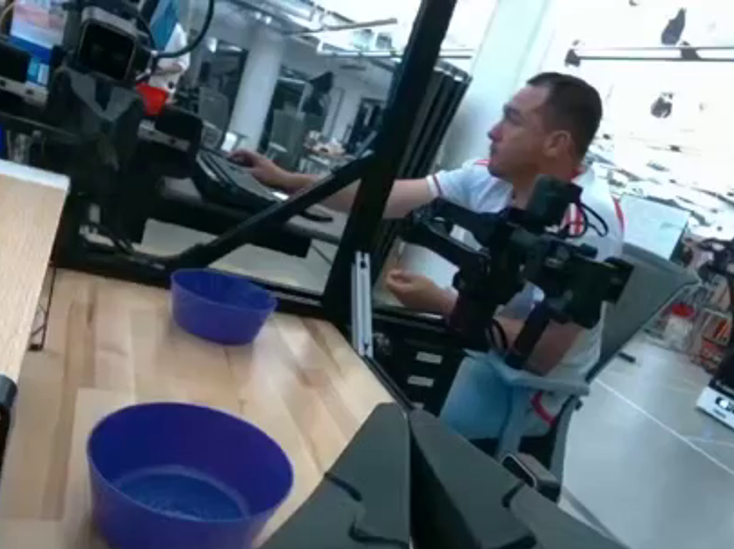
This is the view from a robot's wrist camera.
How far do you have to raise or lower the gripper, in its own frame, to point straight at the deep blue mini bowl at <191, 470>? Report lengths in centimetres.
Shift 13.1cm down.
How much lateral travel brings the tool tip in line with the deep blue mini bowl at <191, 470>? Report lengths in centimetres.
10.5cm left or so.
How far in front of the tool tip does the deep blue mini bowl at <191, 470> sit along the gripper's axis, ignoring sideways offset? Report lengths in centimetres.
About 18.7cm along the axis.
